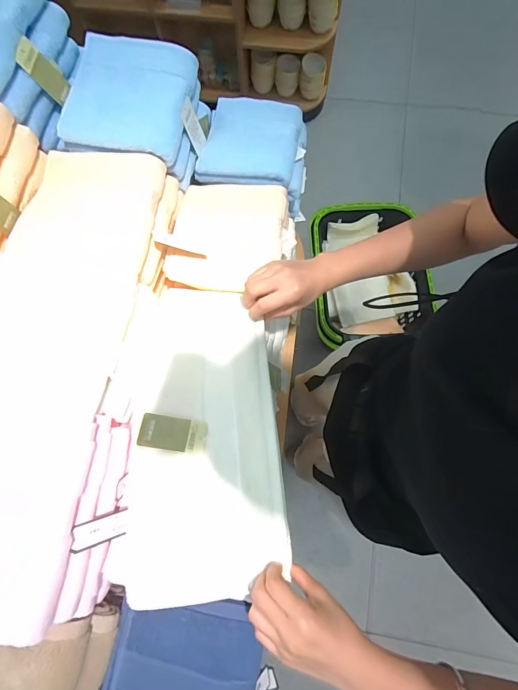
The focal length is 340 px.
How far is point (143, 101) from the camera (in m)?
0.47
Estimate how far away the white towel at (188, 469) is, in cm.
41.0
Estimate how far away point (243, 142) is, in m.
0.55
